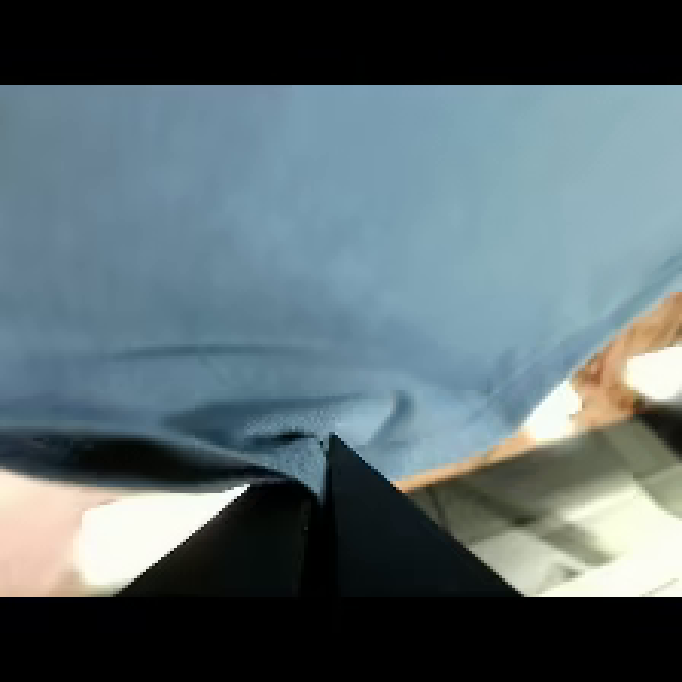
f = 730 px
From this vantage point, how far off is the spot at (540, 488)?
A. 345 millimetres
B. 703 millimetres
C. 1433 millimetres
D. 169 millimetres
A.
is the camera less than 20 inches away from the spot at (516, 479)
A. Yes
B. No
A.
